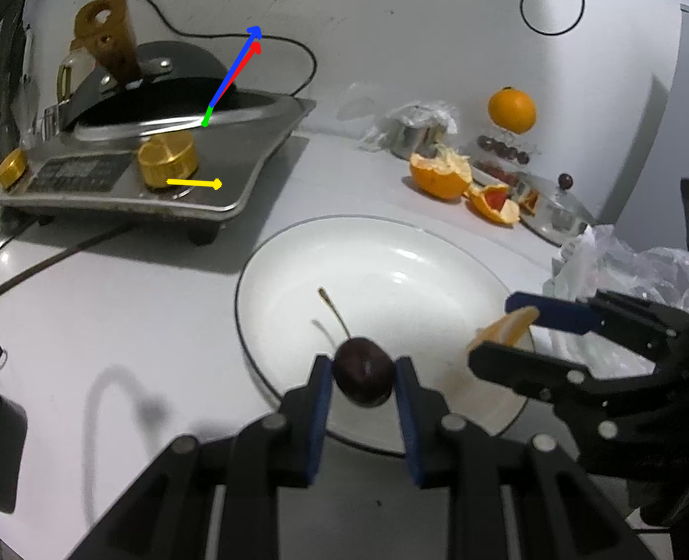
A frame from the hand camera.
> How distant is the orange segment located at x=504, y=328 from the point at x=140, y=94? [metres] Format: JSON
{"value_m": 0.411}
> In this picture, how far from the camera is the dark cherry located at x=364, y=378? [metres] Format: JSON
{"value_m": 0.107}
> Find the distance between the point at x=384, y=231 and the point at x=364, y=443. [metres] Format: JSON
{"value_m": 0.169}
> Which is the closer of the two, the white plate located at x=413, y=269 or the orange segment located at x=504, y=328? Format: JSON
{"value": "orange segment"}
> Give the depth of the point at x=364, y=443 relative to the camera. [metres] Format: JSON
{"value_m": 0.102}
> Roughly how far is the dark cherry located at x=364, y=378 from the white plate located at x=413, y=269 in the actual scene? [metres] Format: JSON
{"value_m": 0.141}
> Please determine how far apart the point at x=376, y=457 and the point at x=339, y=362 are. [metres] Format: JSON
{"value_m": 0.060}
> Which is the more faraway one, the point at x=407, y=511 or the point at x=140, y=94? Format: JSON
{"value": "point at x=140, y=94"}
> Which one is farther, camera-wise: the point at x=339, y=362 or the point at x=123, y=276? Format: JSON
{"value": "point at x=123, y=276"}
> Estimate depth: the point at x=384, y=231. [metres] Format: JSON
{"value_m": 0.236}
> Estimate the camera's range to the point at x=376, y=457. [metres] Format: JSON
{"value_m": 0.129}
